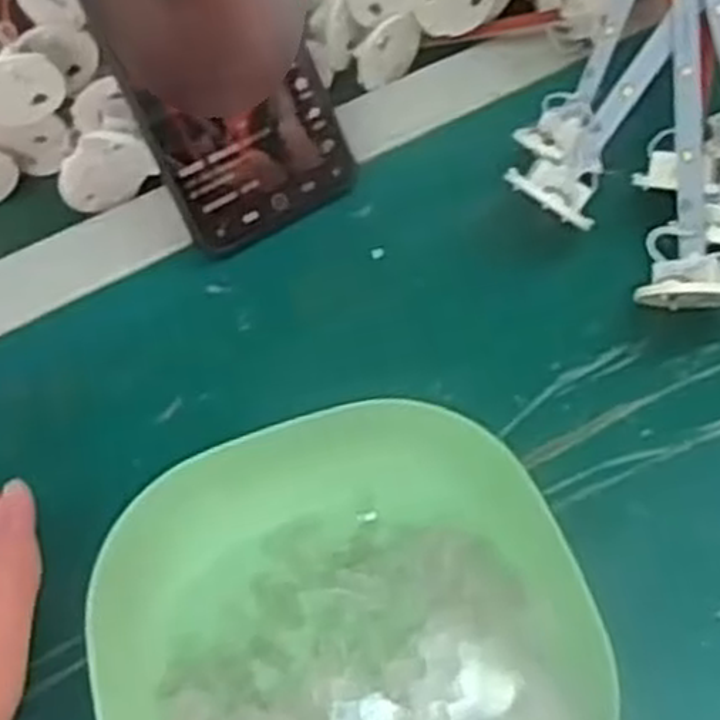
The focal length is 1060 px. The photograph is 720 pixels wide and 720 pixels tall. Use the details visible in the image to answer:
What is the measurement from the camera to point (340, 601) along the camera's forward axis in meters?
0.353

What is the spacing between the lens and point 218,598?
0.354m

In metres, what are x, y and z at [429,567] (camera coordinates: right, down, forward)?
(0.022, 0.065, 0.353)

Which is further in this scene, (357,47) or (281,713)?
(357,47)

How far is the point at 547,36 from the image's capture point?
1.607 ft

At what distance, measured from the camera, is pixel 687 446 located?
1.228ft

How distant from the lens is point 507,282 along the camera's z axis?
419 mm

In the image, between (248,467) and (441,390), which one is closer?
(248,467)

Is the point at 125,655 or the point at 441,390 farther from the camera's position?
the point at 441,390

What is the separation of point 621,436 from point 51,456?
8.07 inches

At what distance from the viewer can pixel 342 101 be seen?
487 mm

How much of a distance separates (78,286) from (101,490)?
0.110 metres

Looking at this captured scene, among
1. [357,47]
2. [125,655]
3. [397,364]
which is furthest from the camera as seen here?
[357,47]

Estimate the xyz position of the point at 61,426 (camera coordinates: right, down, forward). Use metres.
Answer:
(-0.112, 0.024, 0.404)

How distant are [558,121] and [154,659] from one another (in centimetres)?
25.7

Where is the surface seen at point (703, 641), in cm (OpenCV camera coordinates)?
(10.5, 8.4, 33.9)

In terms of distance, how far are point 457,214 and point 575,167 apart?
0.171ft

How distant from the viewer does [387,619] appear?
0.347 metres

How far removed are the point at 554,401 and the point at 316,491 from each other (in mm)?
93

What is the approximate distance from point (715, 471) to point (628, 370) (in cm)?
4.9

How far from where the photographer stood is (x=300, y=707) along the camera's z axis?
32.9 centimetres

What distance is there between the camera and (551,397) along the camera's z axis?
39.1 cm

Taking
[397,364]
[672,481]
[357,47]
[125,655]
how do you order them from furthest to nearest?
[357,47] > [397,364] > [672,481] > [125,655]
